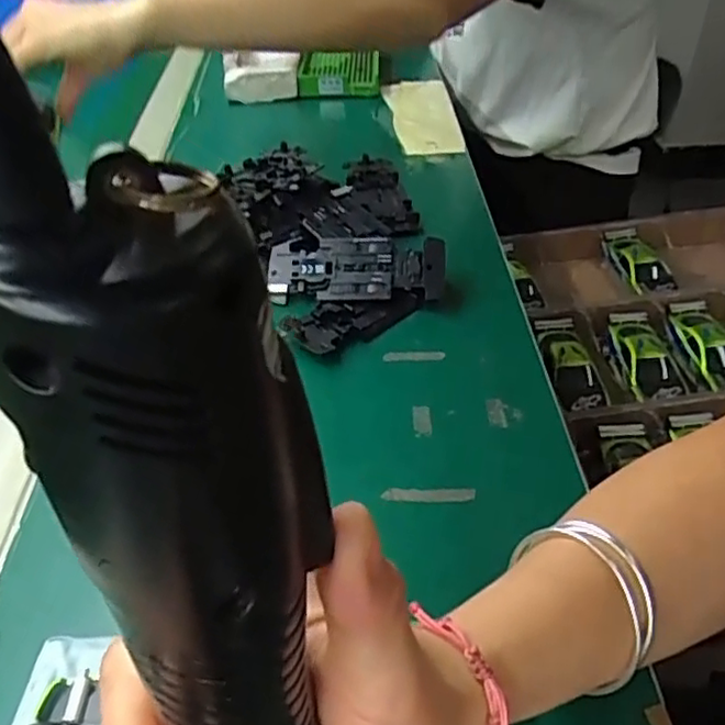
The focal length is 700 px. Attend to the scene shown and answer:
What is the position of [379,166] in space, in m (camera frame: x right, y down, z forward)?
(0.016, -0.180, 0.641)

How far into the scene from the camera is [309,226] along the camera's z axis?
20.68 inches

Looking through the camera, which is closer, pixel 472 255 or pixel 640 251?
pixel 472 255

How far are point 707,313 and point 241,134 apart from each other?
0.545 m

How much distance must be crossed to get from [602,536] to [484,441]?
0.128 m

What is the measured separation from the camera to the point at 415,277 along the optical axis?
0.489m

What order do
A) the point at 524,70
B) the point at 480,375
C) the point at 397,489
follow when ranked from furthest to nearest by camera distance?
the point at 524,70 → the point at 480,375 → the point at 397,489

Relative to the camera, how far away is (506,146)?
0.871m

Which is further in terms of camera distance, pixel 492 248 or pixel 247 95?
pixel 247 95

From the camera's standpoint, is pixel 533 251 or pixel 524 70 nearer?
pixel 524 70

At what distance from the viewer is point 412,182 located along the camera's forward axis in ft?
2.121

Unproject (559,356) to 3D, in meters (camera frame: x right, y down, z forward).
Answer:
(0.192, -0.006, 0.681)

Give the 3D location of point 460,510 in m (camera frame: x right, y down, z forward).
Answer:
(0.052, 0.078, 0.370)

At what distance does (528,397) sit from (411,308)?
0.352 feet

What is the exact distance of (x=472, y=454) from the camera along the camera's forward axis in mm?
390

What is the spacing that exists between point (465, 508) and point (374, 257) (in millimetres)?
202

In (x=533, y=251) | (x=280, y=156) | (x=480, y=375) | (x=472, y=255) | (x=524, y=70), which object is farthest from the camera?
(x=533, y=251)

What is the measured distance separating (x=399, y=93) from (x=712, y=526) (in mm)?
653

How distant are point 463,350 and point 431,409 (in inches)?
2.40

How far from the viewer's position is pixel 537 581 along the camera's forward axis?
0.817ft

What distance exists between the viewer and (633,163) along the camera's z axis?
877mm

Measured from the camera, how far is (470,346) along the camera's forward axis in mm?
464

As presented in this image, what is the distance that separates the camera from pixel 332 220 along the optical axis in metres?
0.528
